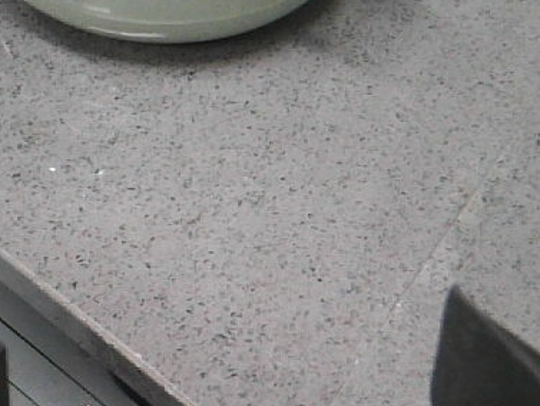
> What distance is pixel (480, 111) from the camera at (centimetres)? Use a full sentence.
Judging by eye, pixel (480, 111) is 41.1 cm from the camera.
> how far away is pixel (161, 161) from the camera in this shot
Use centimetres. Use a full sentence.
The distance from the camera to pixel (161, 161) is 36.4 cm.
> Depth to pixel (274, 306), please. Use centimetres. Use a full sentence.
The estimated depth of pixel (274, 306) from the camera is 32.7 cm.
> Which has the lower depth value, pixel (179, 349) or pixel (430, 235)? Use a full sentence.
The nearer to the camera, of pixel (179, 349) and pixel (430, 235), is pixel (179, 349).
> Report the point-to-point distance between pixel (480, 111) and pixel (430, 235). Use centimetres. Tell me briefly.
Straight-line distance, pixel (480, 111) to pixel (430, 235): 9.4 cm.
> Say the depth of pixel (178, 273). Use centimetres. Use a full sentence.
Pixel (178, 273) appears at a camera distance of 33.0 cm.
